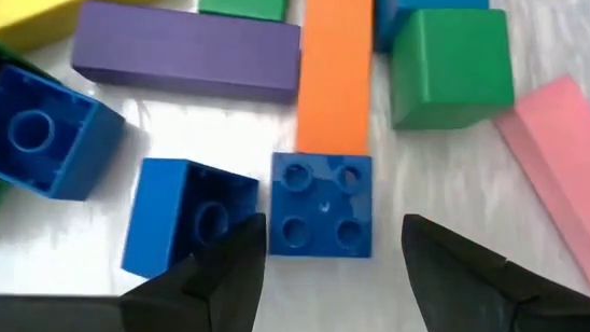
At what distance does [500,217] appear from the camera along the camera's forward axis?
0.428 ft

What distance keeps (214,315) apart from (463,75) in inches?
3.74

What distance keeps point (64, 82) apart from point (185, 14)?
53 mm

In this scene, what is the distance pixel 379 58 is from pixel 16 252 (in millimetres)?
150

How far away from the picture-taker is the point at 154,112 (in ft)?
0.424

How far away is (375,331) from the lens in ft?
0.401

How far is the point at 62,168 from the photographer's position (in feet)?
0.331

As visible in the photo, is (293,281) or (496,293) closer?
(496,293)

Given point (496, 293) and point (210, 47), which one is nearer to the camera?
point (496, 293)

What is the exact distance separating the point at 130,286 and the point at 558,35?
0.192m

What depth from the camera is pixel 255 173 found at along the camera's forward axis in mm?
128

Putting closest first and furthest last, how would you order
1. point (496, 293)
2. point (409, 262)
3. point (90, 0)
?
point (496, 293) → point (409, 262) → point (90, 0)

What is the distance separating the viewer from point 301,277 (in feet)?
0.405

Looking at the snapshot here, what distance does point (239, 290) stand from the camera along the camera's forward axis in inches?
3.03

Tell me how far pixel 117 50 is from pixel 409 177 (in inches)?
4.42

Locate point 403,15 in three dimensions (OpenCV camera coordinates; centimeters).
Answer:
(3.5, -4.8, 11.2)

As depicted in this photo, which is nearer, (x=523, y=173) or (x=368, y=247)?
(x=368, y=247)

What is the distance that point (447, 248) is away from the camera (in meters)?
0.078

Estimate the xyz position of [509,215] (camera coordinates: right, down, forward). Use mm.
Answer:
(81, 19, 131)

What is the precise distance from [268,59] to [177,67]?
0.031 m

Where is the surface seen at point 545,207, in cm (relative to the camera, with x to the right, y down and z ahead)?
(9.4, 1.6, 13.0)

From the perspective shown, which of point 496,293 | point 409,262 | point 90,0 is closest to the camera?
point 496,293

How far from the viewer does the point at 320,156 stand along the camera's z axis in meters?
0.112
